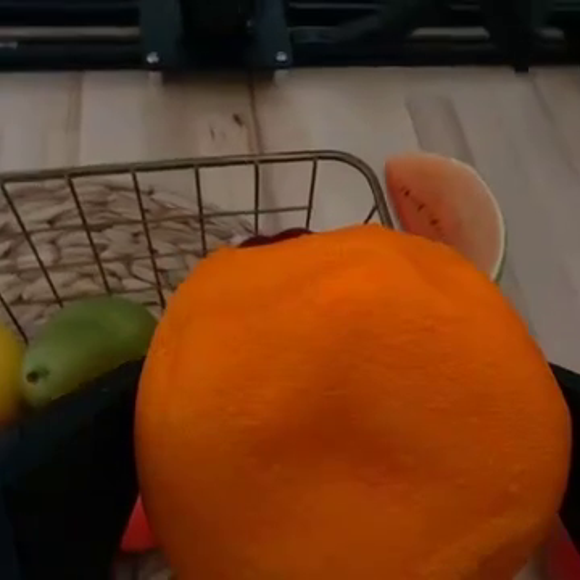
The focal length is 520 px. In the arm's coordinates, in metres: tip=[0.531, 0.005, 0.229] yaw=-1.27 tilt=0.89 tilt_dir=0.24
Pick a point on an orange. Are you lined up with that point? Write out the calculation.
Orange: pixel (343, 401)
Spot straight below the gripper: (348, 385)
Offset right in the picture: about -0.007 m
Offset up in the picture: about -0.016 m
Picture right, in the arm's axes = (cos(yaw), sin(yaw)) = (cos(-1.27), sin(-1.27)) = (0.296, -0.955)
Picture up, in the arm's axes = (-sin(yaw), cos(yaw)) = (0.955, 0.296)
Move = offset right * picture right + offset up * picture up = -0.007 * (0.296, -0.955) + (-0.016) * (0.955, 0.296) = (-0.017, 0.002) m
Goal = tip + move = (0.531, 0.005) + (-0.017, 0.002) = (0.514, 0.007) m
Distance to move = sqrt((-0.017)^2 + 0.002^2) = 0.017 m
Lined up (within 0.02 m)? 0.017 < 0.02, so yes
